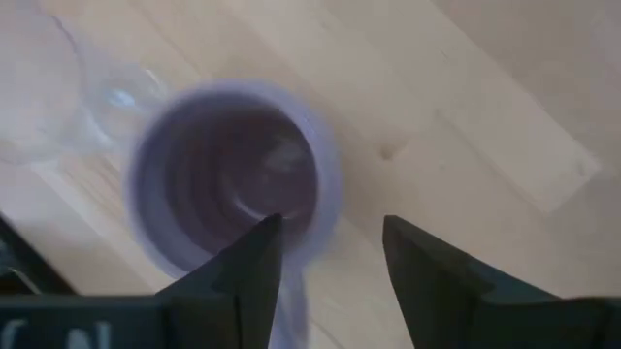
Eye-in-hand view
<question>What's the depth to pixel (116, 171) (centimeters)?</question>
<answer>approx. 23.2 cm</answer>
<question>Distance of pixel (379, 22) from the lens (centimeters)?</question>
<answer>approx. 20.9 cm</answer>
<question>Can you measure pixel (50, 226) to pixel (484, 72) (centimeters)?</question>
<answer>approx. 33.4 cm</answer>
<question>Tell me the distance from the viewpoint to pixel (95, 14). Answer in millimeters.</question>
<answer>approx. 225 mm</answer>
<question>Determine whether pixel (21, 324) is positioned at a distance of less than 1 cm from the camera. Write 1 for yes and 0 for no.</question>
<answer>0</answer>
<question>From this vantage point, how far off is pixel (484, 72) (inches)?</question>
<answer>approx. 8.1 in</answer>
